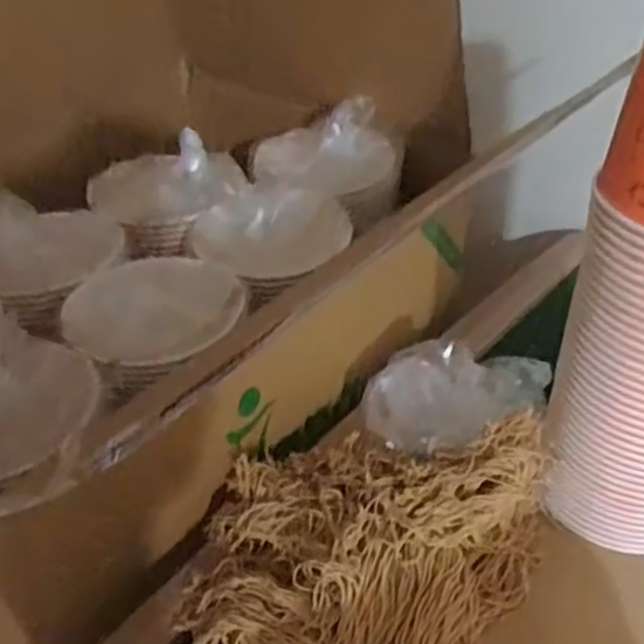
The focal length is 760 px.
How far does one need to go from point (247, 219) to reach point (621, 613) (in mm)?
506

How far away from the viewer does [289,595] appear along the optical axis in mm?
535

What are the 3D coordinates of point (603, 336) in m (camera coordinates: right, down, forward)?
(0.200, 0.012, 0.544)

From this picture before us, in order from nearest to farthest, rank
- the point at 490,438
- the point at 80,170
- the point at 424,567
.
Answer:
the point at 424,567
the point at 490,438
the point at 80,170

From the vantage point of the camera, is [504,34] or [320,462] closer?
[320,462]

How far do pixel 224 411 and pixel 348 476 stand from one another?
4.96 inches

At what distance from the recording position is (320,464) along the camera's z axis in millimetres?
674

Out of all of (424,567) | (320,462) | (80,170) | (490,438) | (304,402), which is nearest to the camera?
(424,567)

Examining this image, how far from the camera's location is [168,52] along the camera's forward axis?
1.085m

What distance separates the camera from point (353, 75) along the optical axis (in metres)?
0.931

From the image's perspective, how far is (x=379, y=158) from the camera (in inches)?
35.59

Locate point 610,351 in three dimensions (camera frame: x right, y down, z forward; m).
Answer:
(0.206, 0.023, 0.544)

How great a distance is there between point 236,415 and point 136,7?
22.81 inches

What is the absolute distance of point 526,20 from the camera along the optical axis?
102.9cm

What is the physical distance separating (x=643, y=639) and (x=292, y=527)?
0.290m

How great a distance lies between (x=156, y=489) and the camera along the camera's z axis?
640 mm

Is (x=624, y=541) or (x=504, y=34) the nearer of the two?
(x=624, y=541)

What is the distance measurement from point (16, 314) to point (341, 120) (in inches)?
15.70

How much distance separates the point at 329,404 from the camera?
815mm

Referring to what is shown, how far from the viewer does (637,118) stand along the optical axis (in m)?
0.493

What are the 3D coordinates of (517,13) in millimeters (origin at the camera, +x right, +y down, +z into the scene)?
(243, -371, 1025)

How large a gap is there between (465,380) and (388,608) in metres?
0.270
